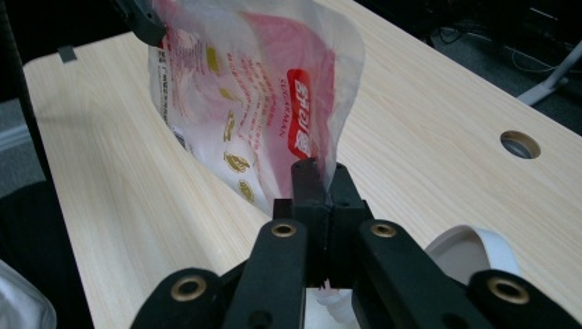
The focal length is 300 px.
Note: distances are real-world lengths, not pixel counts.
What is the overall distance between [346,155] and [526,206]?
21.1 centimetres

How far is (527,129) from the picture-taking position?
0.41 metres

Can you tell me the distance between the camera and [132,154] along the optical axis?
36.9 centimetres

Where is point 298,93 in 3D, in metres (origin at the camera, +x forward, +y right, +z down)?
(0.108, 0.003, -0.026)

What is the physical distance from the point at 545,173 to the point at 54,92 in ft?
2.21

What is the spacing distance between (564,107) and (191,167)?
1624 mm

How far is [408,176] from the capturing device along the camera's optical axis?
35.9 centimetres

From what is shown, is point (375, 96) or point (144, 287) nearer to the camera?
point (144, 287)

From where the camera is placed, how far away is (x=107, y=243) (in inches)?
11.88

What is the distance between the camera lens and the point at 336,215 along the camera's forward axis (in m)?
0.08

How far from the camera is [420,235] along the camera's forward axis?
315 mm

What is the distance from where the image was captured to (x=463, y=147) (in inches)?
15.29

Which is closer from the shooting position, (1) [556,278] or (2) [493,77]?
(1) [556,278]

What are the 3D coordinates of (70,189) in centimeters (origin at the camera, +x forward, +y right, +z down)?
(33.7, -25.1, 2.9)

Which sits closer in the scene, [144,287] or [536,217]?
[144,287]

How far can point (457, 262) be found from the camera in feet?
0.52

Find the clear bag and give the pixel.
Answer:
(253, 89)

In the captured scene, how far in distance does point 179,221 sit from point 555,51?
2.00m
